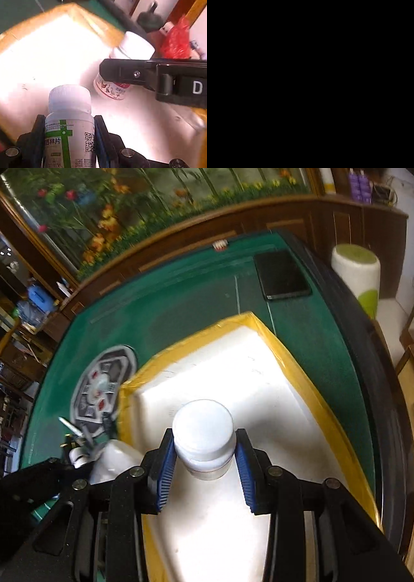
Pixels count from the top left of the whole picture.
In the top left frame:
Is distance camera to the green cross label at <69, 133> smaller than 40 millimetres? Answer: No.
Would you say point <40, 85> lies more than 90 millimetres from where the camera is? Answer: Yes.
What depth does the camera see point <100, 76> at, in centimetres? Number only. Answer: 15.7
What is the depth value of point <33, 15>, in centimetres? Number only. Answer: 26.4
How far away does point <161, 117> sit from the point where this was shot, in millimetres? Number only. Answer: 235
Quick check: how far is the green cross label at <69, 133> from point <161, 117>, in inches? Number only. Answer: 6.9
